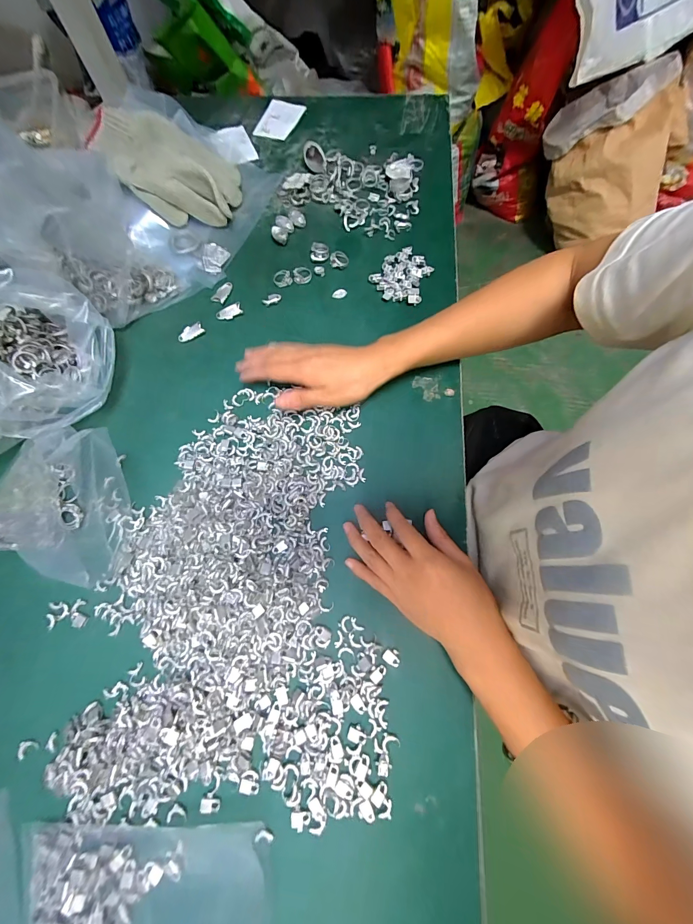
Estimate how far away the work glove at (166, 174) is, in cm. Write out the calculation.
Endpoints: (100, 117), (232, 217)
Actual span ≈ 20.6 cm
Span in the image = √((232 - 100)² + (217 - 117)²) = 166 px
Focal length ≈ 350 px
Distance = focal length × actual span / span in the image = 350 × 20.6 / 166 = 43.4 cm
